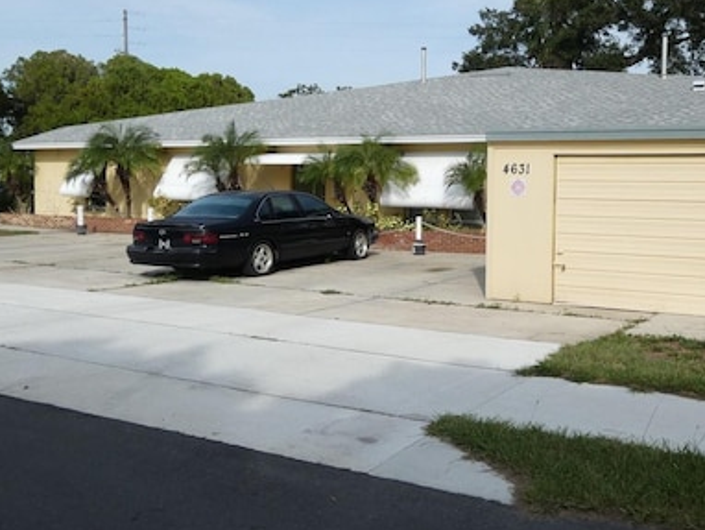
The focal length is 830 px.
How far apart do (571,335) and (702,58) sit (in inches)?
1205

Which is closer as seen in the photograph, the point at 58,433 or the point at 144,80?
the point at 58,433

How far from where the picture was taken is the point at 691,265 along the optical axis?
9765mm

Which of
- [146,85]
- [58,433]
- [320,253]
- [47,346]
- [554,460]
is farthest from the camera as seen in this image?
[146,85]

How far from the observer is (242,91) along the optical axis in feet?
168

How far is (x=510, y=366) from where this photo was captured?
735cm

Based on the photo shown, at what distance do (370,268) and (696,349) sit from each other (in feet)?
25.9

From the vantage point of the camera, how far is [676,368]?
22.9ft

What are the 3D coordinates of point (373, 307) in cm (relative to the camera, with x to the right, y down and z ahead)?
(28, 54, 1064)

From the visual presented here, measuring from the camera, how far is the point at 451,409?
613cm

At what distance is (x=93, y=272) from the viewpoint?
48.4 ft

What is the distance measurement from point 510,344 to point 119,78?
4004cm

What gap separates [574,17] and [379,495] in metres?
36.1

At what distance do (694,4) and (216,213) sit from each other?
91.0 ft

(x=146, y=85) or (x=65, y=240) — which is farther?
(x=146, y=85)

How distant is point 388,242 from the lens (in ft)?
62.3

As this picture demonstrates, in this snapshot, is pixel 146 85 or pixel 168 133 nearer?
pixel 168 133

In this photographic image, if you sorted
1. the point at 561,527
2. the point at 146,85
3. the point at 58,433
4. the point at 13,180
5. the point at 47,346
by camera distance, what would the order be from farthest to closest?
the point at 146,85 > the point at 13,180 > the point at 47,346 > the point at 58,433 > the point at 561,527

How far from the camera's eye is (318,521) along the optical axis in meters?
4.32

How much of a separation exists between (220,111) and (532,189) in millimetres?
18586

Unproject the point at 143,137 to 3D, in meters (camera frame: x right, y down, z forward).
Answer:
(-5.94, -3.67, 24.23)

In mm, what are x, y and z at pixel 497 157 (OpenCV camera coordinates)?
(1974, -1460, 11071)

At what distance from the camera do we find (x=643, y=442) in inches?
205
